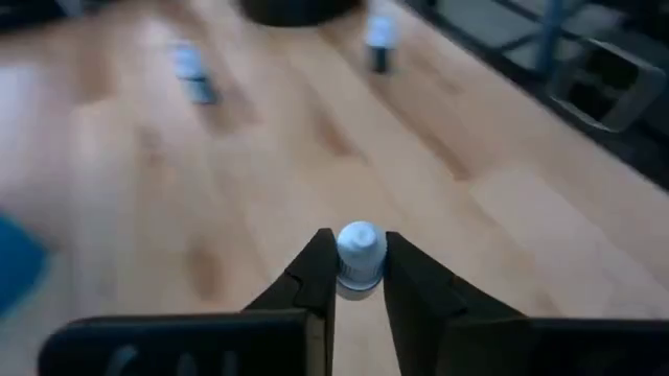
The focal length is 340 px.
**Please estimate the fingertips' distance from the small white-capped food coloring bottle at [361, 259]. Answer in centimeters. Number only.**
1.9

